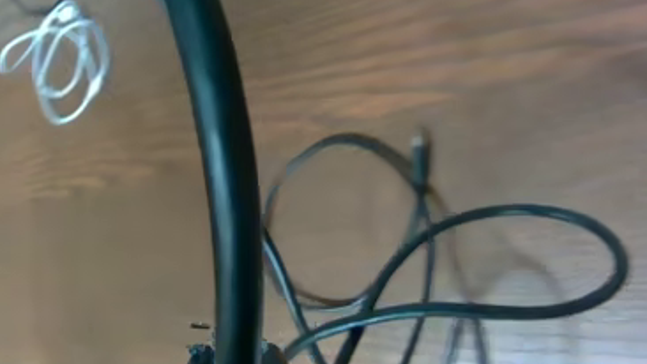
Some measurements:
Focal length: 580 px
- depth to the point at (62, 161) (cm): 59.2
- depth at the point at (561, 257) (cm): 34.9
- the point at (479, 32) distance from lens (cm): 37.9
- farther of the point at (333, 75) and the point at (495, 331): point at (333, 75)
- camera depth of the point at (83, 294) (cm): 56.2
